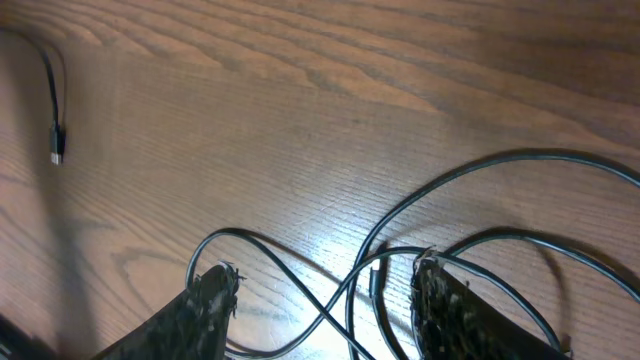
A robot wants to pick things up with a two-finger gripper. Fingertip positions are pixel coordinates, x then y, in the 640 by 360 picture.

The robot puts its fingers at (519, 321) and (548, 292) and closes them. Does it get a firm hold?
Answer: Yes

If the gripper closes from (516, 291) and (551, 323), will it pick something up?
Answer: No

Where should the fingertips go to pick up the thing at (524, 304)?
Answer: [[490, 294], [525, 263]]

